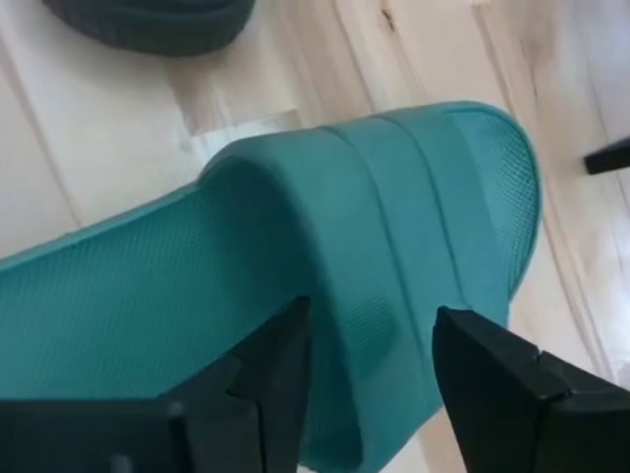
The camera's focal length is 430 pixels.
| straight-line distance the teal sandal @ column 344, row 250 to the point at column 274, row 444 | 4.8 centimeters |
| the teal sandal @ column 344, row 250 z distance from camera | 10.2 centimeters |
| depth reading for the point at column 361, row 294 | 10.4 centimeters |
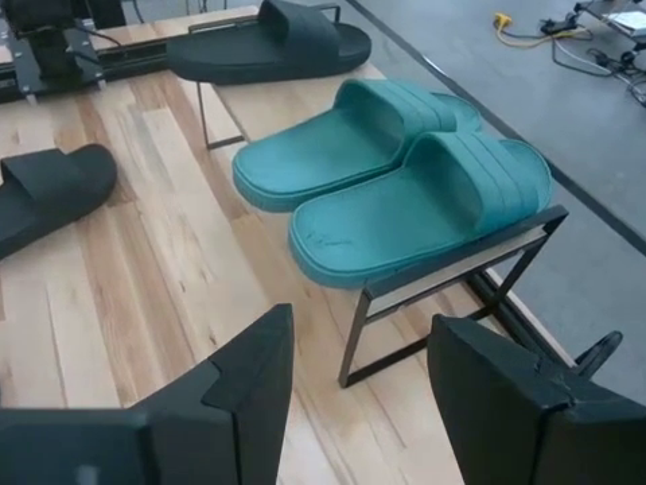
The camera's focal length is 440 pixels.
| straight-line distance the shelf @ column 520, row 251 to the point at column 187, row 94 | 58.5 centimeters |
| the shelf @ column 520, row 251 z distance from camera | 39.4 centimeters |
| depth reading for the point at column 187, row 94 | 73.0 centimeters |
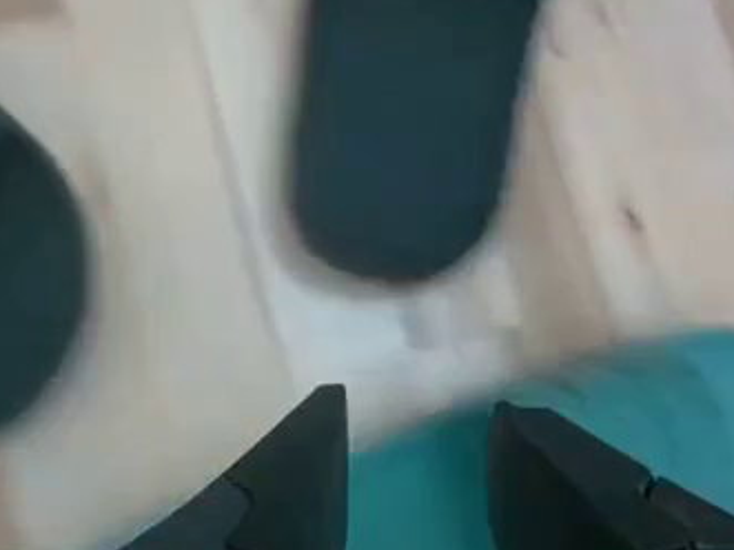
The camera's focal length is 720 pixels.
| straight-line distance the point at column 335, row 67 to the point at column 131, row 442 | 14.0 centimeters |
| the point at column 131, row 442 z distance from camera | 23.0 centimeters |
| depth reading for the point at column 584, row 200 | 28.3 centimeters |
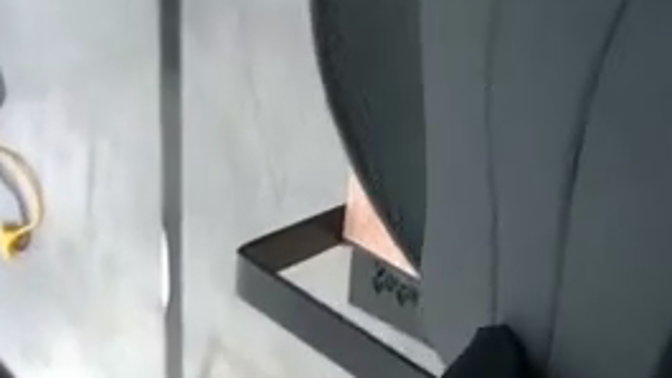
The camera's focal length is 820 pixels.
| straight-line distance the point at column 447, row 52 to the strap @ column 665, row 90 | 4.3 centimeters |
| the strap @ column 665, row 90 z distance from camera | 7.5 centimeters |
| depth reading for the point at column 447, row 52 | 11.3 centimeters |
